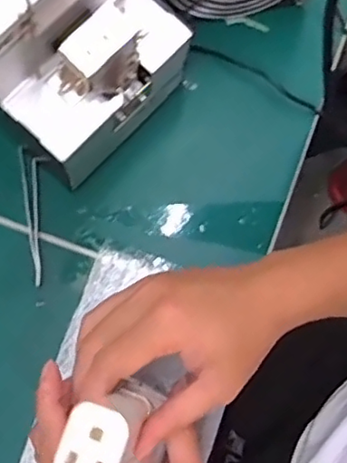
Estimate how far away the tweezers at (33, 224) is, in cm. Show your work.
Edges: (24, 147), (39, 287)
Physical span across the view ≈ 10.5 cm
Apparent span = sqrt((39 - 24)^2 + (287 - 147)^2) = 141 px
Focal length ≈ 600 px
Depth = focal length * physical span / apparent span = 600 * 10.5 / 141 = 44.7 cm
